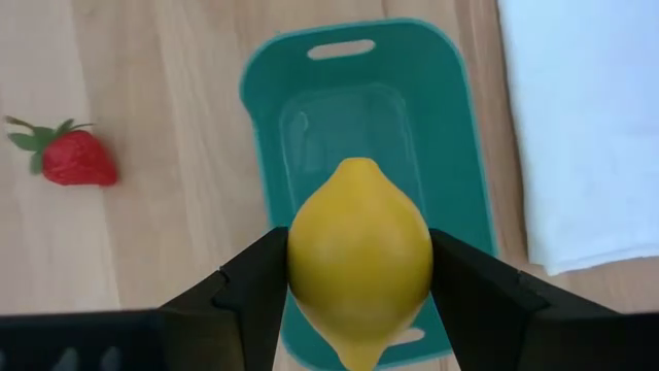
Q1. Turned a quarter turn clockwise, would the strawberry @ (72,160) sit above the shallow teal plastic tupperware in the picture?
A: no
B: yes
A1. B

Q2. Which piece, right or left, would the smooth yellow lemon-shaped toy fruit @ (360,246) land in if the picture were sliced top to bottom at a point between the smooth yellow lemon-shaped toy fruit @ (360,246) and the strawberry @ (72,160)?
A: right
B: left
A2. A

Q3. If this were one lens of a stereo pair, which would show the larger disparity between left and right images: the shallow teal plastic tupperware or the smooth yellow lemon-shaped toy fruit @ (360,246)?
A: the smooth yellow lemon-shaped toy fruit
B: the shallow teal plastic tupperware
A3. A

